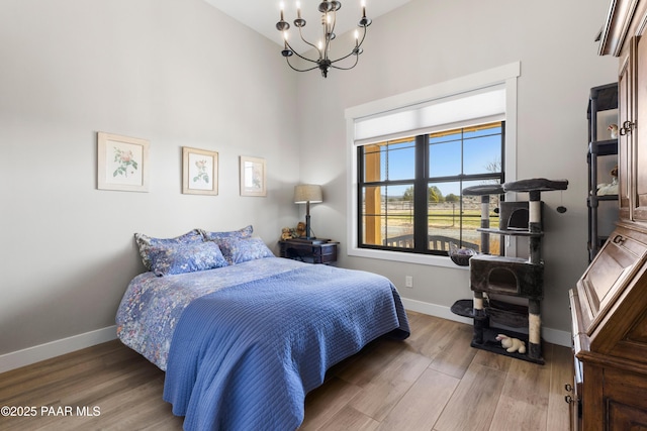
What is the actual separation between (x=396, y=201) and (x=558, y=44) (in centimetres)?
197

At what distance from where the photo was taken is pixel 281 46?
4.07 meters

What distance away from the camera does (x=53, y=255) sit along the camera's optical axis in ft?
7.57

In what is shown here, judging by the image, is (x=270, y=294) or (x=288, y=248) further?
(x=288, y=248)

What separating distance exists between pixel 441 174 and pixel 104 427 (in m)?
3.34

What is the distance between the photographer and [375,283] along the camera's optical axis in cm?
237

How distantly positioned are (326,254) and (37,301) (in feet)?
8.69

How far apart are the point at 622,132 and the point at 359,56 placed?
292cm

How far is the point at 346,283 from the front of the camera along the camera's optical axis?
7.32 ft

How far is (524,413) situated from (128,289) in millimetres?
2959

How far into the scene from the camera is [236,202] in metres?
3.58

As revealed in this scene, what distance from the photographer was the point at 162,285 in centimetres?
223

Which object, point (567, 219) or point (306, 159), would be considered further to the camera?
point (306, 159)

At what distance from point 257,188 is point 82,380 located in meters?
2.45

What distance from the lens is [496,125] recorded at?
2.85 m

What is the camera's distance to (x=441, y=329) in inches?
109

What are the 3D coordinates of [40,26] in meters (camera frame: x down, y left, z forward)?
(-1.45, 2.17, 2.24)

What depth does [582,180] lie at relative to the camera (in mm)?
2281

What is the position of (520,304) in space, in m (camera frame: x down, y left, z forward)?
(0.80, -1.76, 2.62)

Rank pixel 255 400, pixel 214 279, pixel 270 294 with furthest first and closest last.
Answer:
pixel 214 279 → pixel 270 294 → pixel 255 400

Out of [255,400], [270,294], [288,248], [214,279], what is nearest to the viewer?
[255,400]

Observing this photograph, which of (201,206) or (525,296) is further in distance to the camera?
(201,206)

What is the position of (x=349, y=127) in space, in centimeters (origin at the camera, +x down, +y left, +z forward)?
(-112, -33, 371)
